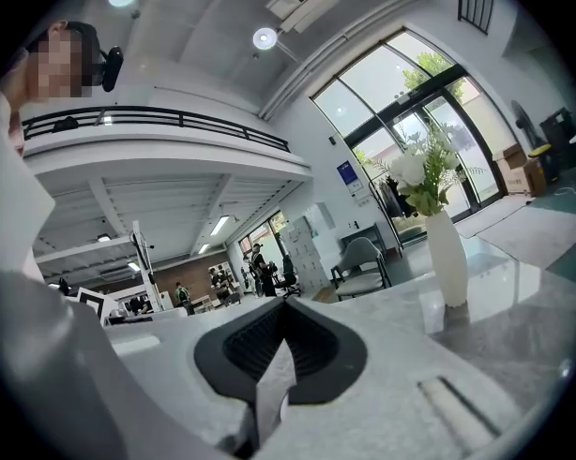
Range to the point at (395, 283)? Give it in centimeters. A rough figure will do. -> about 163 centimeters
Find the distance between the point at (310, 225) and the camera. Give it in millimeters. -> about 3231 millimeters
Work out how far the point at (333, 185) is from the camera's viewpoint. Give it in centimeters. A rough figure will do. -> about 300 centimeters
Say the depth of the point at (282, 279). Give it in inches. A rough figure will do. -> about 167 inches
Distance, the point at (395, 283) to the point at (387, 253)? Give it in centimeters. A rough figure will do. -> about 100 centimeters
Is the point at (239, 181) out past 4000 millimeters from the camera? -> no
